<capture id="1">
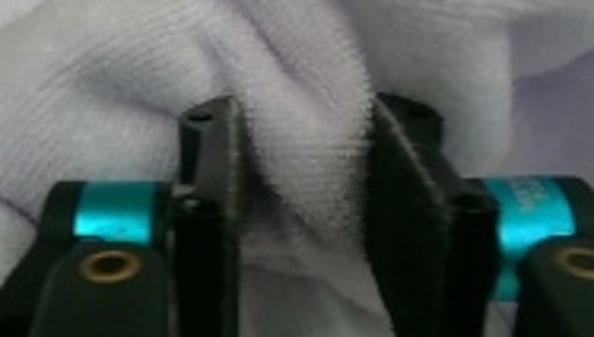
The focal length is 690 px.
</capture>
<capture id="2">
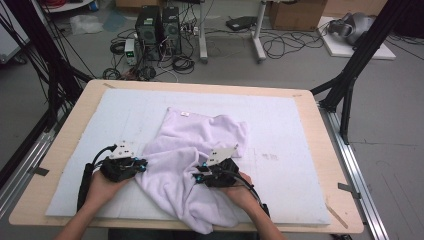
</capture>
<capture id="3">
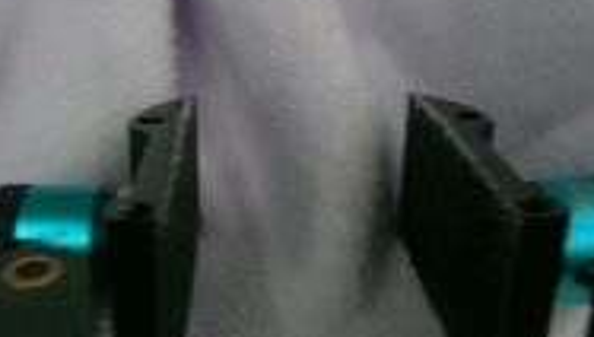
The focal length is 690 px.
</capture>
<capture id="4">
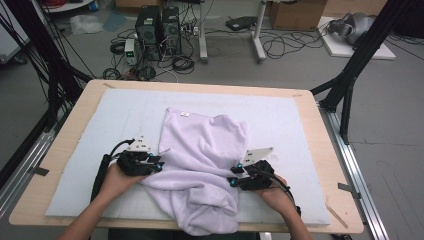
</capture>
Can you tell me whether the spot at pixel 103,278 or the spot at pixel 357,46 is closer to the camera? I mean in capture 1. The spot at pixel 103,278
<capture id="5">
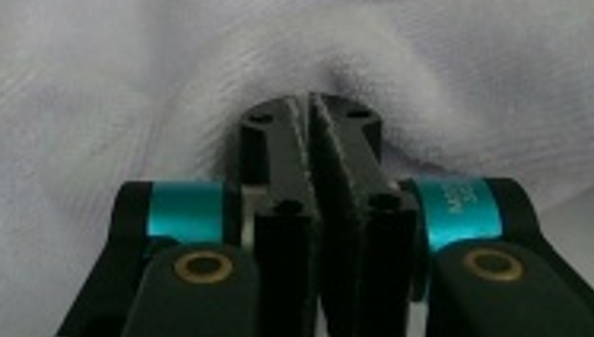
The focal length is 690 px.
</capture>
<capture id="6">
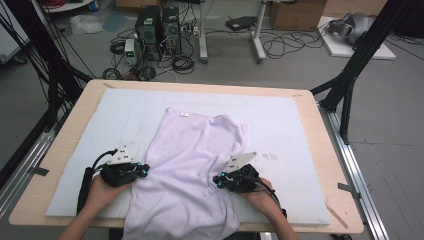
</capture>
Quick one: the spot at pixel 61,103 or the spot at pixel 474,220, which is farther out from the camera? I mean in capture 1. The spot at pixel 61,103
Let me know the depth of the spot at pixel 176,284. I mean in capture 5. About 0.070 metres
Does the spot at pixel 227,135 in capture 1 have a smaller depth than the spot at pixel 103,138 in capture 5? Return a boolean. True
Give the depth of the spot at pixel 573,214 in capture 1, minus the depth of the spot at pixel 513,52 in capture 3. -0.039 metres
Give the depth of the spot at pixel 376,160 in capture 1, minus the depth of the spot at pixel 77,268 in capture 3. 0.031 metres
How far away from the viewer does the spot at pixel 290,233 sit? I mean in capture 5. About 0.082 metres
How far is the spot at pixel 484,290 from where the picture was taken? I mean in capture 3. About 0.082 metres
